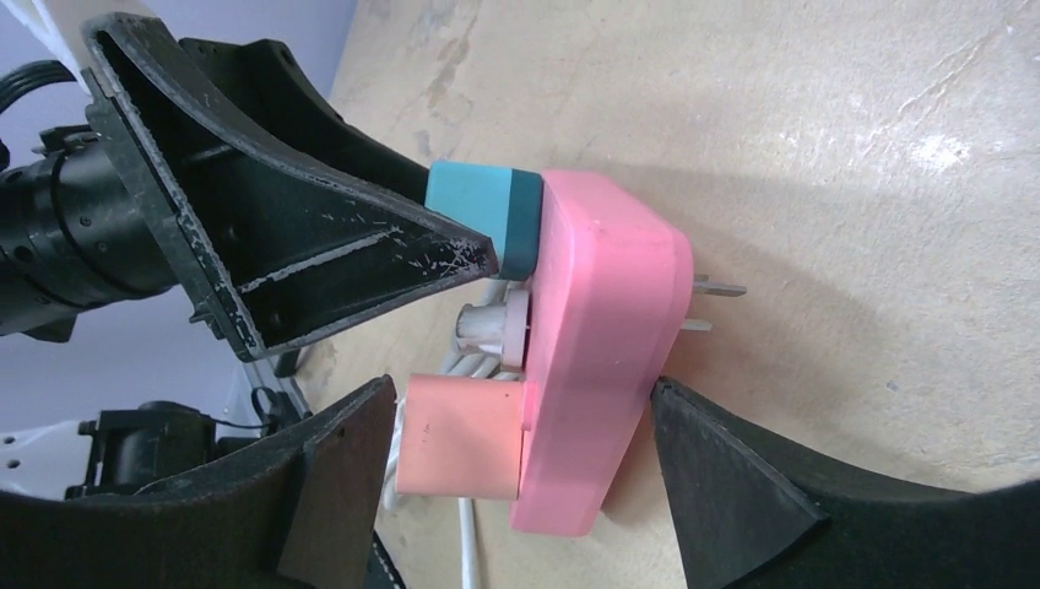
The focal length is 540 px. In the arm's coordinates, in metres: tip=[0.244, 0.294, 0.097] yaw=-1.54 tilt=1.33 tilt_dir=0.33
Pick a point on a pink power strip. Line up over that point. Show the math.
Pink power strip: at (521, 442)
Where the gripper would land: (542, 399)
Error right in the picture ≈ -0.027 m
Error up in the picture ≈ -0.008 m
Picture right, in the arm's axes = (cos(yaw), sin(yaw)) = (cos(-1.54), sin(-1.54)) = (0.031, -1.000)
Picture up, in the arm's axes = (-sin(yaw), cos(yaw)) = (1.000, 0.031)
Move = error right * picture right + error up * picture up = -0.027 * (0.031, -1.000) + (-0.008) * (1.000, 0.031) = (-0.009, 0.027) m
Goal = tip + move = (0.244, 0.294) + (-0.009, 0.027) = (0.235, 0.321) m
Length of the move = sqrt((-0.009)^2 + 0.027^2) = 0.028 m
Already lined up (within 0.02 m)? 0.028 >= 0.02, so no
